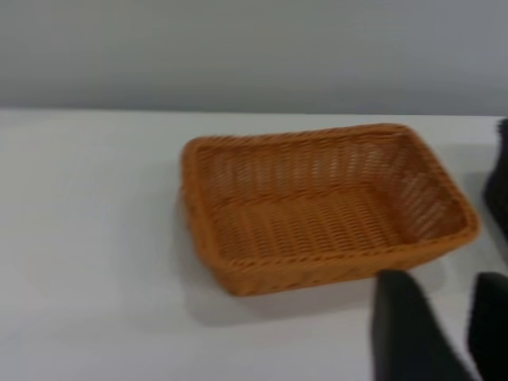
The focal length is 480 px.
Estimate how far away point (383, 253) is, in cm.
47.0
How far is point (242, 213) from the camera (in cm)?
59.7
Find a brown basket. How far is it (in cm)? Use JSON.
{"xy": [304, 209], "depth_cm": 61.1}
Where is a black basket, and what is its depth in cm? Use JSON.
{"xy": [496, 190], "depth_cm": 61.2}
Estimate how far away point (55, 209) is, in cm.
59.0
